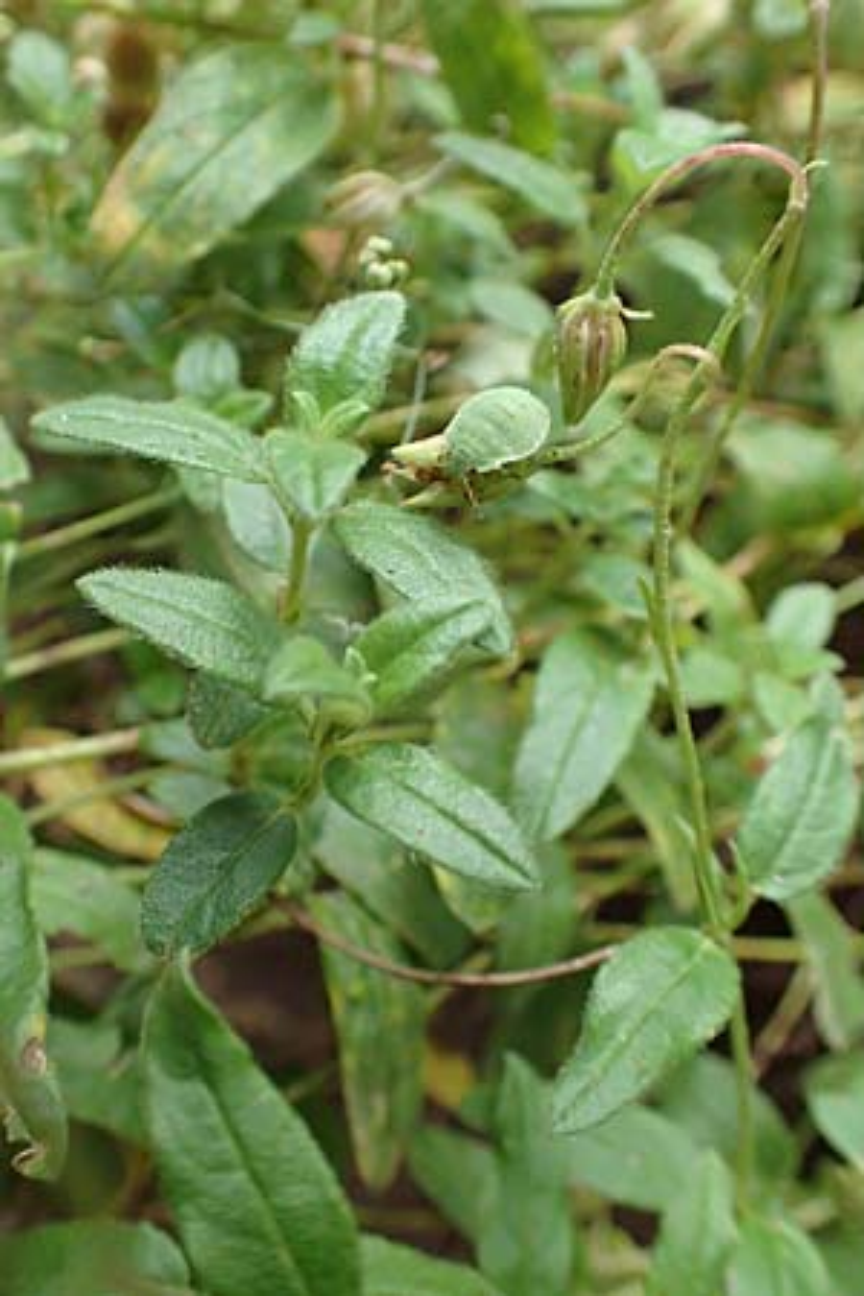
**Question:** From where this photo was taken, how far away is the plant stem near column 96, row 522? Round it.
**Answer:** 9 in.

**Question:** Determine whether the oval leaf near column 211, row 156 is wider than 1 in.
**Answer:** No.

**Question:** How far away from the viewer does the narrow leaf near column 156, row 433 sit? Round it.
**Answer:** 7 in.

